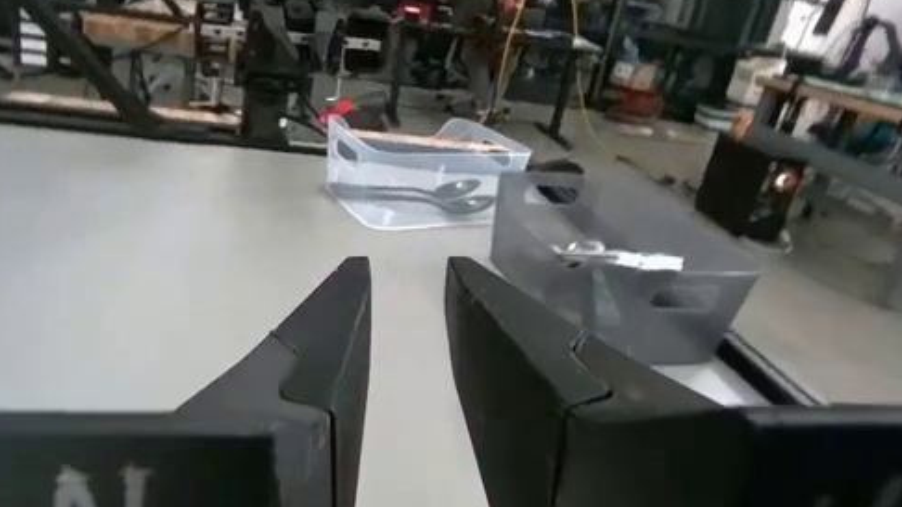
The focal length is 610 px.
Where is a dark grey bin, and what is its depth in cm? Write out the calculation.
Position in the image: (661, 312)
Edge pixels: (499, 181), (729, 324)
Size in the image = sqrt((729 - 499)^2 + (324 - 181)^2) = 271 px
Real size ≈ 19.9 cm
Distance from the camera = focal length * real size / size in the image = 610 * 19.9 / 271 = 44.8 cm
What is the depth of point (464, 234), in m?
0.563
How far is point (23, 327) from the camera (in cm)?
34.9
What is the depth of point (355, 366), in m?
0.071
